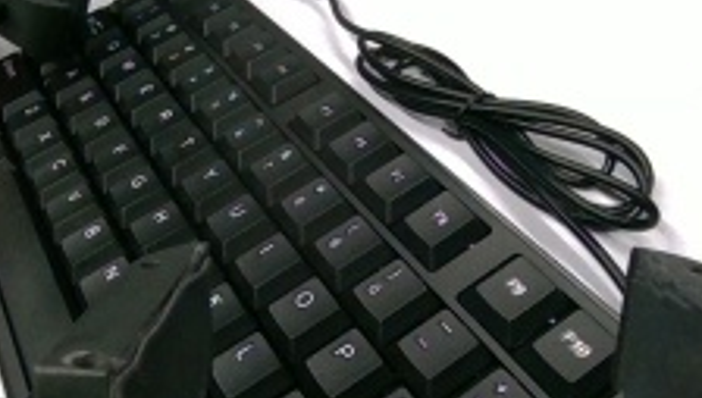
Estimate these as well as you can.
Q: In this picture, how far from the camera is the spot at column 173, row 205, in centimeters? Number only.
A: 19.7
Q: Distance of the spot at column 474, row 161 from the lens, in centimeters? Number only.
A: 21.5
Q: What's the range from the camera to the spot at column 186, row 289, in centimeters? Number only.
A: 8.3
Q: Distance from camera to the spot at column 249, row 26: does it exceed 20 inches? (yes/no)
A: No
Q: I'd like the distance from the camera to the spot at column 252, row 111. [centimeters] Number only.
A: 22.0
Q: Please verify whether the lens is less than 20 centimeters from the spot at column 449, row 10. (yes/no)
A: No
